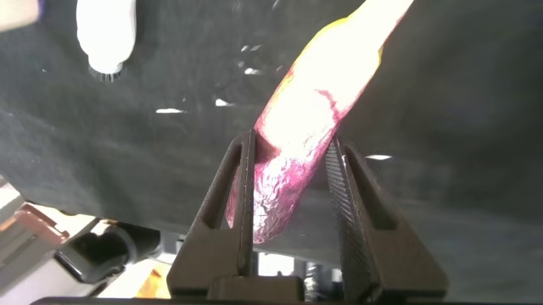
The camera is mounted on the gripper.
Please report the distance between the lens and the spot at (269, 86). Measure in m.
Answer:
Approx. 0.227 m.
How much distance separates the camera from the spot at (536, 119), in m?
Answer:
Approx. 0.178 m.
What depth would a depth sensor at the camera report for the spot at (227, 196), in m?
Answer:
Approx. 0.102 m.
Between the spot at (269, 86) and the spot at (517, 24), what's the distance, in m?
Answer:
Approx. 0.158 m.
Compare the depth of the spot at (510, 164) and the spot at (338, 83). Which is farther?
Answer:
The spot at (510, 164).
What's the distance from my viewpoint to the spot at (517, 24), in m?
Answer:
Approx. 0.151 m.
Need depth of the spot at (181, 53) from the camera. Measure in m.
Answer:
Approx. 0.234 m.
